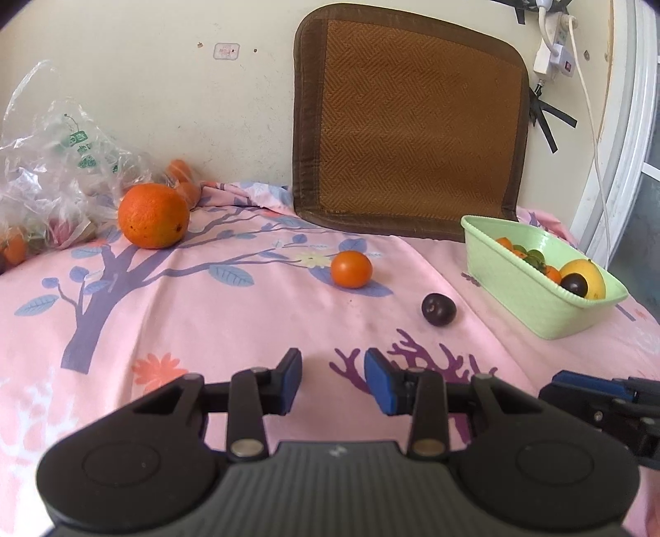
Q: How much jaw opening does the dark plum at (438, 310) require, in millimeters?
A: About 27 mm.
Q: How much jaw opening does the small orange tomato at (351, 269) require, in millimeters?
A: About 34 mm.
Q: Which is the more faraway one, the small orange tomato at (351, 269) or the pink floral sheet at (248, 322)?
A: The small orange tomato.
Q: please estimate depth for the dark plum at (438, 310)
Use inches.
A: About 8.3 in.
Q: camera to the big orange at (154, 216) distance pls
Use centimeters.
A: About 22.9 cm.
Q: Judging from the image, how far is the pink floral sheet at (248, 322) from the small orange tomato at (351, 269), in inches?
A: About 3.5 in.
